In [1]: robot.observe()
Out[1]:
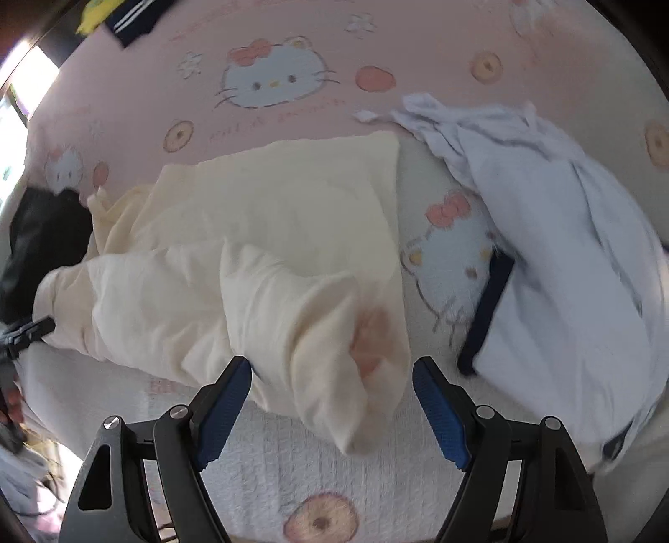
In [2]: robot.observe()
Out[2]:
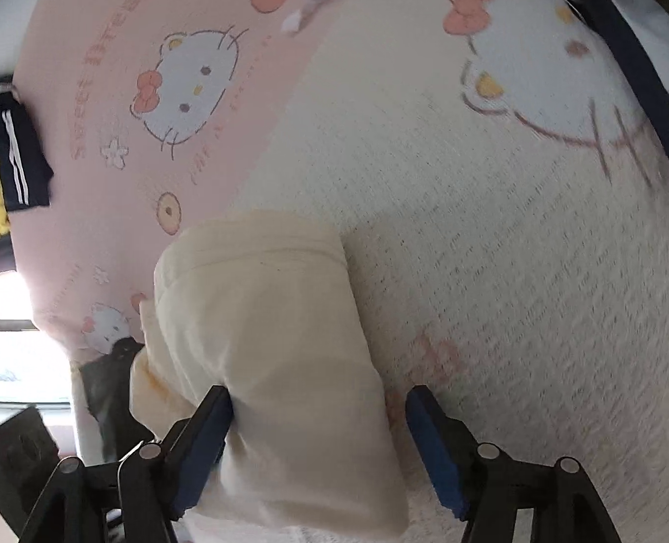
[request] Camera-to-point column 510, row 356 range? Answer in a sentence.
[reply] The scene depth at point column 510, row 356 is 3.9 inches.
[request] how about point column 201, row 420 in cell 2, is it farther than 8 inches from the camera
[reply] No.
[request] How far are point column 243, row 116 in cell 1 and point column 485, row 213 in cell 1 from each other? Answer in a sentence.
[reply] The distance from point column 243, row 116 in cell 1 to point column 485, row 213 in cell 1 is 13.2 inches.
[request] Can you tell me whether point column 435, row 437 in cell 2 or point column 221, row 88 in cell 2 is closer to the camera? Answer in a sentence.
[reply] Between point column 221, row 88 in cell 2 and point column 435, row 437 in cell 2, the nearer to the camera turns out to be point column 435, row 437 in cell 2.
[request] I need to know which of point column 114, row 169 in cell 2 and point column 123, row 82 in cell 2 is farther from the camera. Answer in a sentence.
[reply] Between point column 114, row 169 in cell 2 and point column 123, row 82 in cell 2, the more distant from the lens is point column 114, row 169 in cell 2.
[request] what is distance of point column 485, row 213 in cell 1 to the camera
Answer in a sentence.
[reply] The distance from the camera to point column 485, row 213 in cell 1 is 7.8 inches.
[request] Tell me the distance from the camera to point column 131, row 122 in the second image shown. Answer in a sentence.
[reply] Point column 131, row 122 in the second image shown is at a depth of 13.1 inches.
